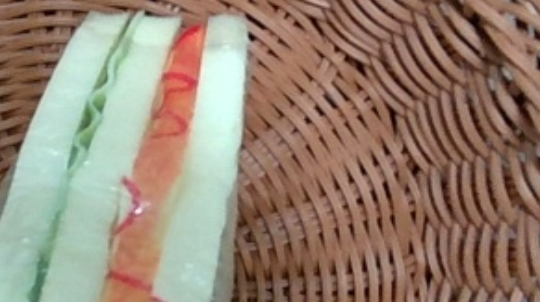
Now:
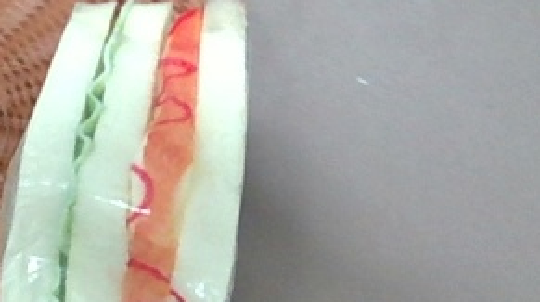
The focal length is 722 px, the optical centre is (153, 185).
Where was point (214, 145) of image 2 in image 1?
moved
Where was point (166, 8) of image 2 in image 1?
moved
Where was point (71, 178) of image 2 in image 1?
moved
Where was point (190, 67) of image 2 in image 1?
moved
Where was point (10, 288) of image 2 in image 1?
moved
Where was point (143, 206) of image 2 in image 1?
moved
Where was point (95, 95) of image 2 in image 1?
moved
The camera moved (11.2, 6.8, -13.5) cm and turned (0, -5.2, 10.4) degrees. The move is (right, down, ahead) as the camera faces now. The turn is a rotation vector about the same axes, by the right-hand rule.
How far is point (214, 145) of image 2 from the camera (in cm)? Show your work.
Match in image 1: it moved, so can't triangulate
Estimated depth ≈ 15.7 cm
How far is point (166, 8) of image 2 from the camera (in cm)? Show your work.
Match in image 1: it moved, so can't triangulate
Estimated depth ≈ 18.3 cm
